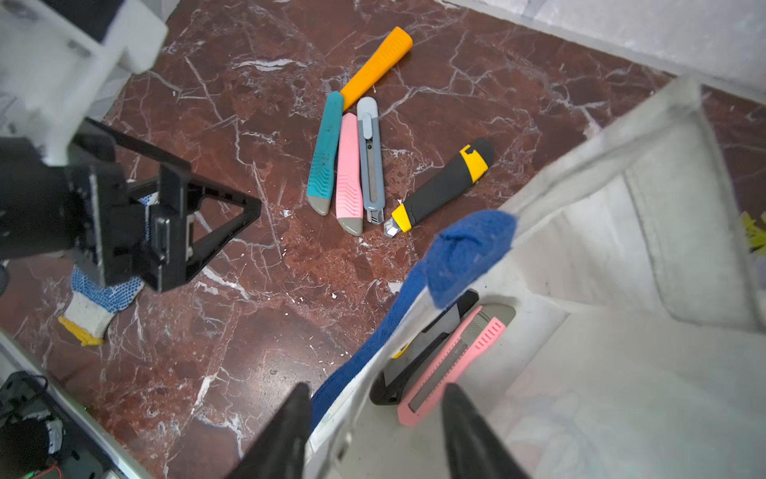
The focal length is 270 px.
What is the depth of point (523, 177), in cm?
32.7
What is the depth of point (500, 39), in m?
0.363
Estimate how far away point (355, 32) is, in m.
0.399
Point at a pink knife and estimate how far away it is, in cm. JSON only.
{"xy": [349, 203], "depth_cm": 33.7}
